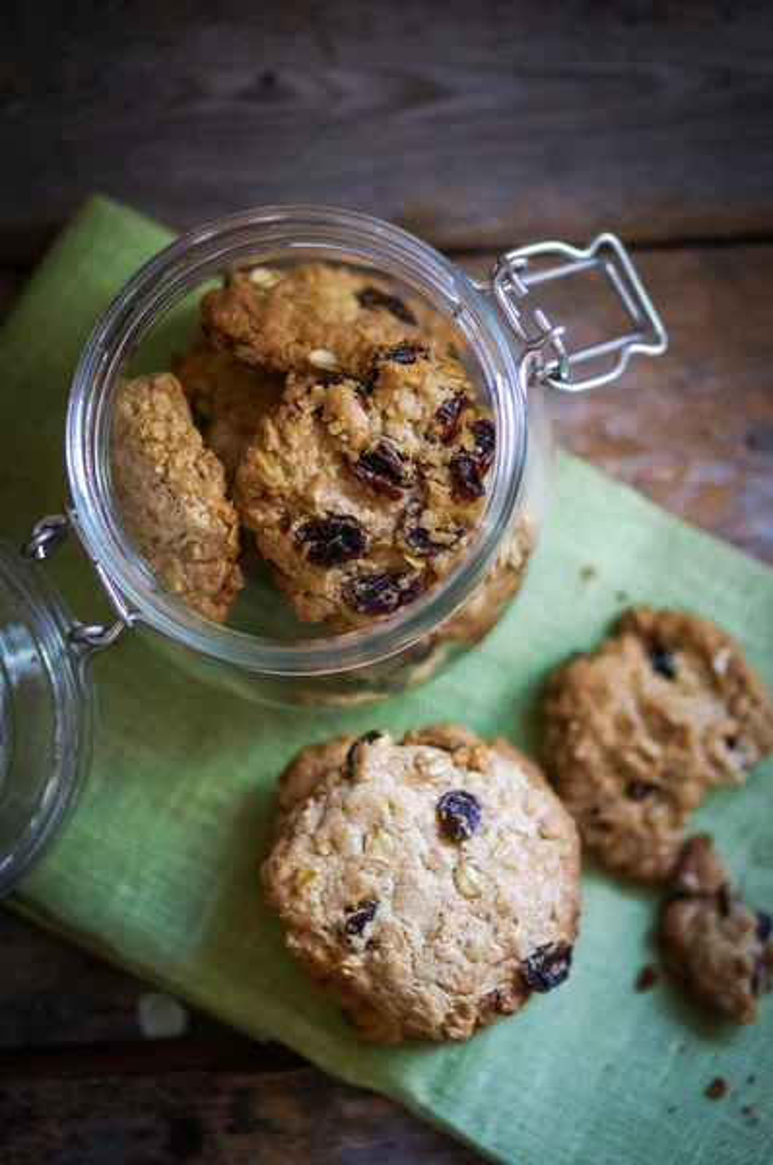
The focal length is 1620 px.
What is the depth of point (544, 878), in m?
0.394
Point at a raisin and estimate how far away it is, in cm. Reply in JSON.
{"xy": [379, 593], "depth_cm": 35.2}
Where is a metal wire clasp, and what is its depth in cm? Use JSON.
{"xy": [550, 336], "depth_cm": 35.9}
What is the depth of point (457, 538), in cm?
35.3
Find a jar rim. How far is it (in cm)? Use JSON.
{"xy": [191, 276], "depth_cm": 37.3}
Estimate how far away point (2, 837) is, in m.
0.393
